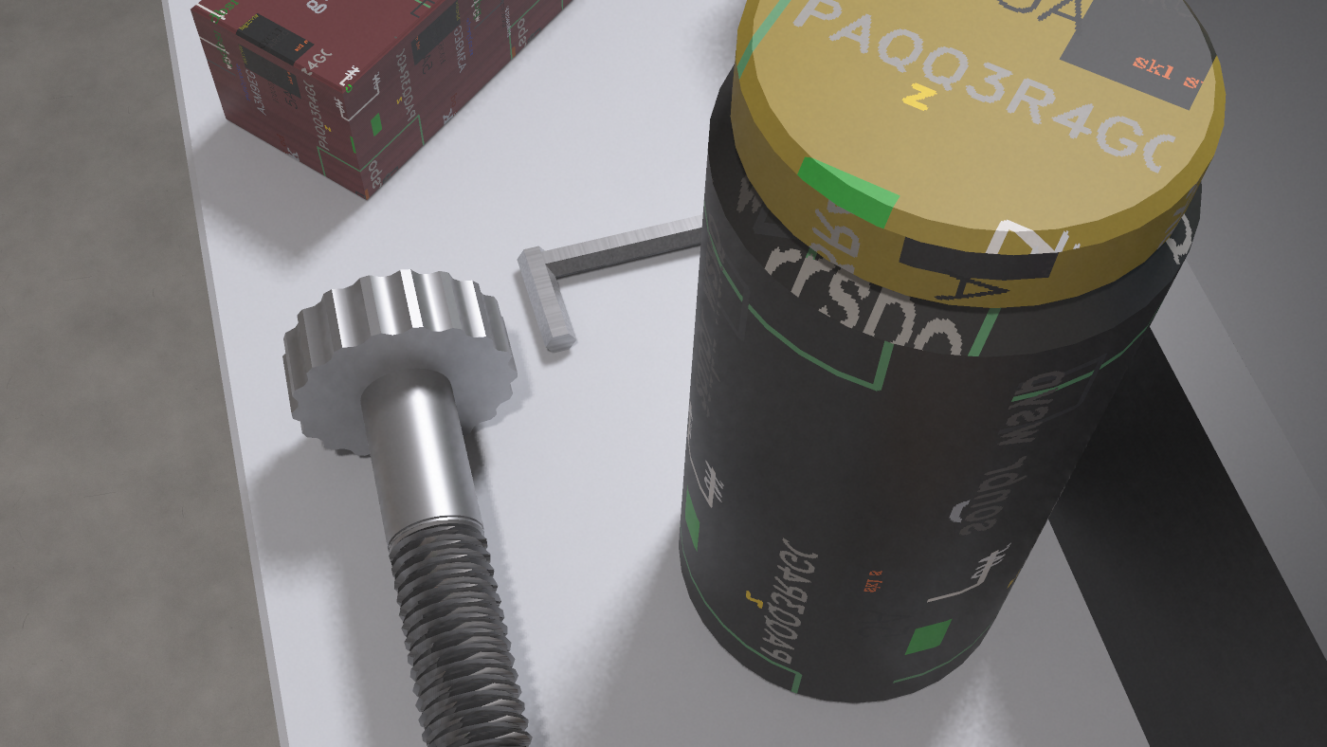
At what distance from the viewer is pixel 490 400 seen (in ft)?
1.062

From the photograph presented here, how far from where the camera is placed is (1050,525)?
327 millimetres

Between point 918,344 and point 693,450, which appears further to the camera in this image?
point 693,450

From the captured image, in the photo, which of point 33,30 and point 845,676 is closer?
point 845,676

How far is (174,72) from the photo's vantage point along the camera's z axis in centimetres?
39.7

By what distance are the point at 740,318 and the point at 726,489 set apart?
0.050 meters

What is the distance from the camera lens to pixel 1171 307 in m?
0.267

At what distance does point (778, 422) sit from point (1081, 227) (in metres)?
0.061

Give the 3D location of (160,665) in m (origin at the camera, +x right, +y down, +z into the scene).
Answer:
(-0.338, 0.196, 0.991)

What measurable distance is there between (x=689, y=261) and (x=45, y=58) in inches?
43.47

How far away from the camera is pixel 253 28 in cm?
34.9

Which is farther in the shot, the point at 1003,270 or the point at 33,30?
the point at 33,30

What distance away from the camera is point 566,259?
356 mm

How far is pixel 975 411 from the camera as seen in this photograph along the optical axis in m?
0.203

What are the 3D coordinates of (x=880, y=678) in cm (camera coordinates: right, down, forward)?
(4.2, 5.9, 28.7)

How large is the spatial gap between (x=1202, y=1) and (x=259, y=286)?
0.270 meters

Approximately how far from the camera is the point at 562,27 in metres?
0.407
